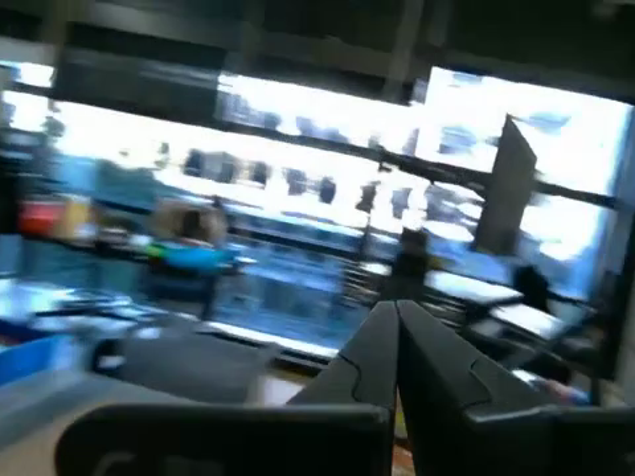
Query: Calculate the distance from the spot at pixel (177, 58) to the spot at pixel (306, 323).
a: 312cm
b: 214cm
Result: b
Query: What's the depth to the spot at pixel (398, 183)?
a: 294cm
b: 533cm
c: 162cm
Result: a
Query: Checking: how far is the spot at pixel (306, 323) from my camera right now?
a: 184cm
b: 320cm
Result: b
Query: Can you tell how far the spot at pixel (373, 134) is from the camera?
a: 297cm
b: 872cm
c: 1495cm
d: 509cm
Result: a
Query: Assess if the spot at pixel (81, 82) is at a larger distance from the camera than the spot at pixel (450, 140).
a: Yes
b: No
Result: a
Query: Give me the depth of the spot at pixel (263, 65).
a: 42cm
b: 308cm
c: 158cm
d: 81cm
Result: b
